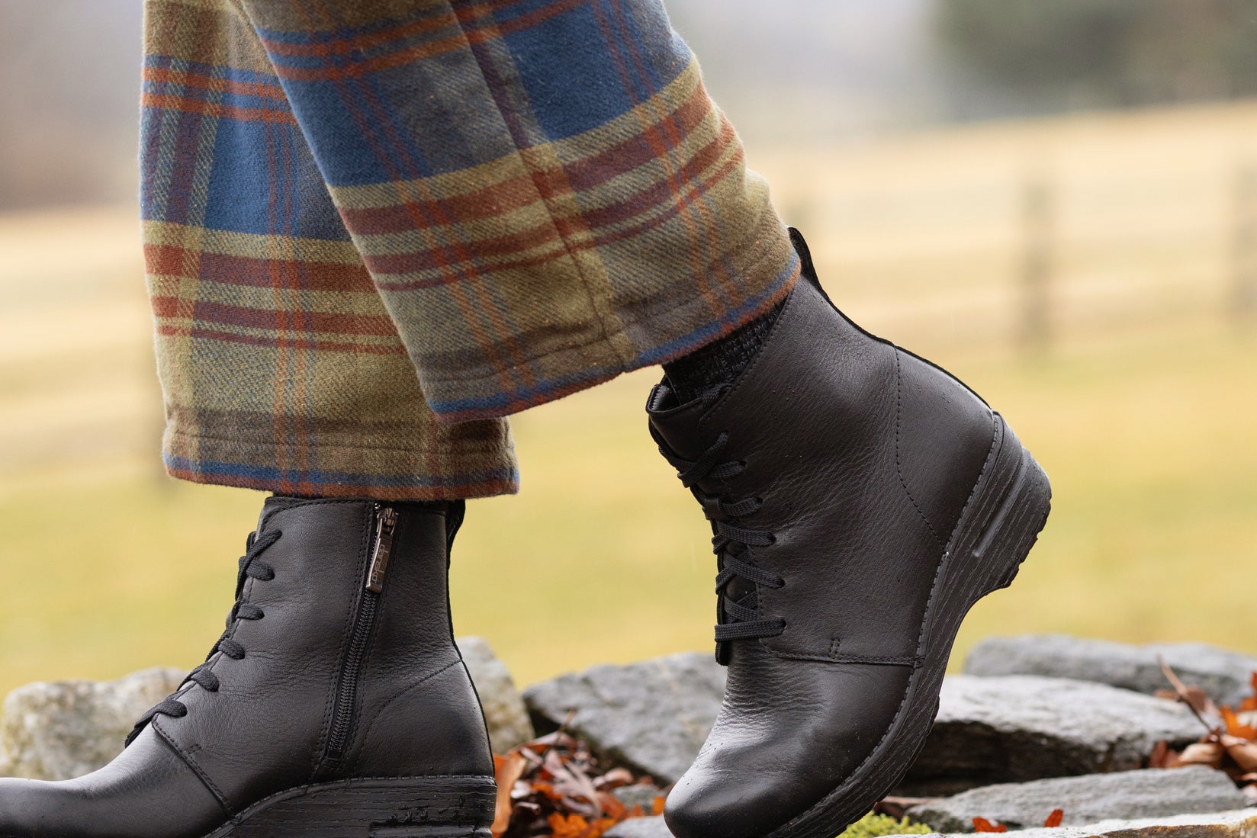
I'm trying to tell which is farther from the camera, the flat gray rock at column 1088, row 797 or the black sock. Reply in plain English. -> The flat gray rock is the farther one.
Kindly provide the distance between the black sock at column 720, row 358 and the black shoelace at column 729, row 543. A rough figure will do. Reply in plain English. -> About 0.1 meters.
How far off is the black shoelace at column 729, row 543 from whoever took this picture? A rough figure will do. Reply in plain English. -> The black shoelace at column 729, row 543 sits about 1.3 meters away.
